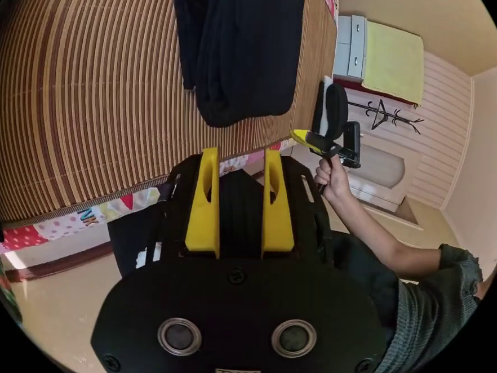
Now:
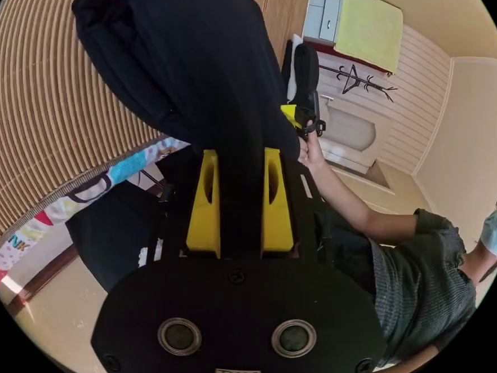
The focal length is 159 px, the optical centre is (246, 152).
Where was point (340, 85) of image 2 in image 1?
[369, 121]
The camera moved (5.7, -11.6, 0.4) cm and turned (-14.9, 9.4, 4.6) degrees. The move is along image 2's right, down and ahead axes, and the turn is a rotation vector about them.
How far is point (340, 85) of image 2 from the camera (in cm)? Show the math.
Match in image 1: (369, 121)
Lens distortion: too large to triangulate
Estimated depth ≈ 185.4 cm
